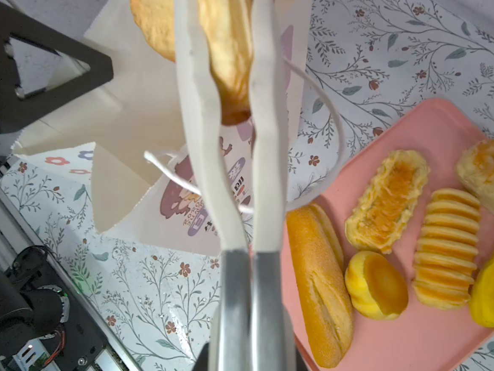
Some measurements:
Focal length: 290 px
If you covered the left half of this photo with your hand, would most of the pink tray at [408, 351] still be visible? yes
After flipping this image so top swaps with bottom, is the pink tray at [408, 351] on the left or right? right
